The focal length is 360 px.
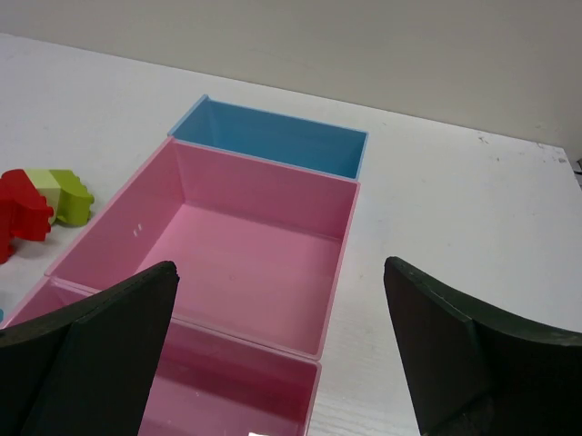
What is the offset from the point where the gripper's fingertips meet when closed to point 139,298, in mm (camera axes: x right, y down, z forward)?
(-43, 5, -36)

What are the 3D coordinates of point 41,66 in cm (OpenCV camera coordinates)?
(-36.9, -22.6, 52.2)

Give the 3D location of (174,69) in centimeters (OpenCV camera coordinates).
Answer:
(-18.1, -23.0, 54.4)

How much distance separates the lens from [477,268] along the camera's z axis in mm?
329

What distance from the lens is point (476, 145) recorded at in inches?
18.24

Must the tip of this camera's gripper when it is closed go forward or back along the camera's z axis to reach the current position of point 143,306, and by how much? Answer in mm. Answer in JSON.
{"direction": "back", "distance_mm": 34}

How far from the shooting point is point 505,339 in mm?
65

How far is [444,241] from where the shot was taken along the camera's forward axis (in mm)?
348

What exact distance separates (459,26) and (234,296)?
1.281 ft

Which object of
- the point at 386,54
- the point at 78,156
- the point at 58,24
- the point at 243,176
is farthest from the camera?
the point at 58,24

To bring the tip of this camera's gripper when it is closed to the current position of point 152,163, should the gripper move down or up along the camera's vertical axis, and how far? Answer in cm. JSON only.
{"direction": "up", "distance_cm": 6.5}

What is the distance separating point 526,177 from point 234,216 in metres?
0.350

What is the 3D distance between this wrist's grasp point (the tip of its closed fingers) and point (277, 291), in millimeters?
149

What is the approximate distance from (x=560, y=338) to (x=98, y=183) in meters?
0.396

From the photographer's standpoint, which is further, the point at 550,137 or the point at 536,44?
the point at 550,137

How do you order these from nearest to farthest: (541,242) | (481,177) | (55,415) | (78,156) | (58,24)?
(55,415)
(541,242)
(78,156)
(481,177)
(58,24)

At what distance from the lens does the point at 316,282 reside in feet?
0.987

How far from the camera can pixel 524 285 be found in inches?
12.58

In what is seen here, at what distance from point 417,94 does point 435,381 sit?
1.490ft

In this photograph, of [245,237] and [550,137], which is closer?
[245,237]

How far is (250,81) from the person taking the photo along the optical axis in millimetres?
529

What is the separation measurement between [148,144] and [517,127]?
0.472 meters

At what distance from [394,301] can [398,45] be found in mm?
404

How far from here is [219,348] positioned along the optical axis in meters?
0.207

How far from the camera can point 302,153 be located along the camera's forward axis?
36.8cm

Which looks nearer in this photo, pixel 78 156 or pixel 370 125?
pixel 78 156

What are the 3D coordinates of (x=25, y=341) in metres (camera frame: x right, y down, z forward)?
(-0.052, 0.024, 0.069)
